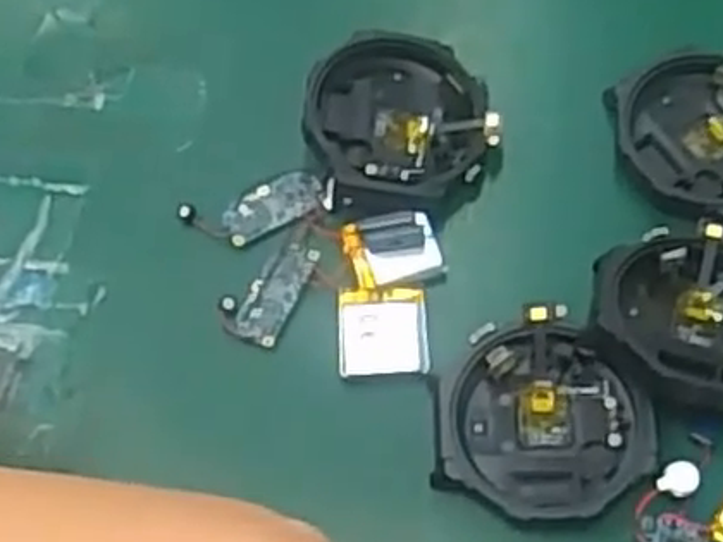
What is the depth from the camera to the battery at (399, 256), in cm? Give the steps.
Edges: (346, 262), (439, 242)
Actual size parallel to the image plane ~ 2.4 cm
Size in the image = sqrt((439 - 346)**2 + (262 - 242)**2) = 95 px
Focal length ~ 1130 px
Depth = focal length * actual size / size in the image = 1130 * 2.4 / 95 = 28.5 cm
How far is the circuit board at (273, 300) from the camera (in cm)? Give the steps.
Edges: (300, 240), (243, 342)
Actual size parallel to the image plane ~ 2.9 cm
Size in the image = sqrt((300 - 243)**2 + (342 - 240)**2) = 117 px
Depth = focal length * actual size / size in the image = 1130 * 2.9 / 117 = 28.0 cm
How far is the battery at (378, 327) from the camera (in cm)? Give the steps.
Edges: (338, 333), (427, 333)
Actual size parallel to the image plane ~ 2.2 cm
Size in the image = 427 - 338 = 89 px
Depth = focal length * actual size / size in the image = 1130 * 2.2 / 89 = 27.9 cm
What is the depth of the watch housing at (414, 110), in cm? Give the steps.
Edges: (301, 122), (501, 122)
Actual size parallel to the image plane ~ 5.4 cm
Size in the image = 501 - 301 = 200 px
Depth = focal length * actual size / size in the image = 1130 * 5.4 / 200 = 30.5 cm
